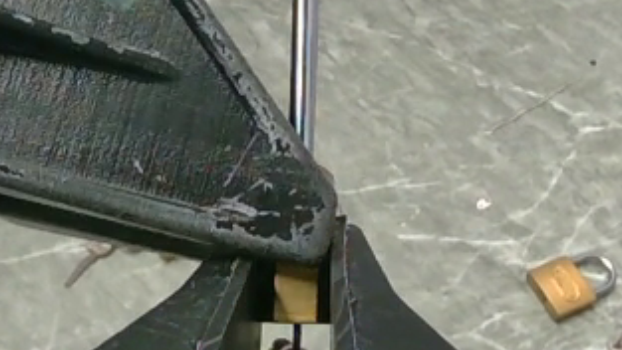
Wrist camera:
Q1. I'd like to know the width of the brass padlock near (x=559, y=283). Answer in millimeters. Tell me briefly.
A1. roughly 36 millimetres

